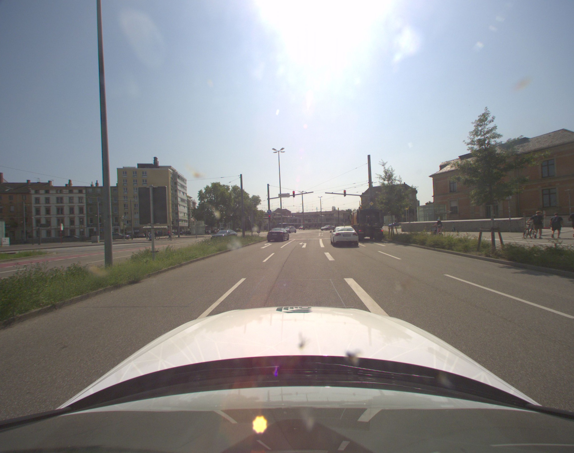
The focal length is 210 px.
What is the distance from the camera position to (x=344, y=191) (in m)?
28.7

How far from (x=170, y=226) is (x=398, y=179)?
1966cm

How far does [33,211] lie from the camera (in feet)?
217

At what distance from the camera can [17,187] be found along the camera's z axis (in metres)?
68.3

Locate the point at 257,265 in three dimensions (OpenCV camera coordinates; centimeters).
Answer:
(-134, 156, 853)

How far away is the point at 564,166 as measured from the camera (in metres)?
29.2

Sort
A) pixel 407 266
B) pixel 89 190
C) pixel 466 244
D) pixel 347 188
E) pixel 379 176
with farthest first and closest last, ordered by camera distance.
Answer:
1. pixel 89 190
2. pixel 347 188
3. pixel 379 176
4. pixel 466 244
5. pixel 407 266

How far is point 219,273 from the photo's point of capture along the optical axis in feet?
23.0

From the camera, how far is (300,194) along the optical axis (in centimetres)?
2907

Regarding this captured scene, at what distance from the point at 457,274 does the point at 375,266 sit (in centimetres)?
236

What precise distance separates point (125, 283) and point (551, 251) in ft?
43.8

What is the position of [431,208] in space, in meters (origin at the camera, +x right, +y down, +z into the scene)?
(24.13, -2.80, 36.94)

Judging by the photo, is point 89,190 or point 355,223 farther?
point 89,190

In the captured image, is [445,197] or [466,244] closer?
[466,244]

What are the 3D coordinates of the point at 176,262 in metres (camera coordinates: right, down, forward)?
(-4.40, 1.39, 8.26)

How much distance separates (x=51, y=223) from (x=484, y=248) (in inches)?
3989

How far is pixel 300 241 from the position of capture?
21.8 meters

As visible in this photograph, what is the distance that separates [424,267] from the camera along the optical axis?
7.49 m

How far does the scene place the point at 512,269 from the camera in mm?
6916

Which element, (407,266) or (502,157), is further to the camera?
(502,157)

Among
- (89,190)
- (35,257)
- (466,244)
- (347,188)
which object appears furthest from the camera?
(89,190)

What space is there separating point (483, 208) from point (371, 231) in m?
31.0

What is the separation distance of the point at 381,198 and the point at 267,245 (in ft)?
41.8
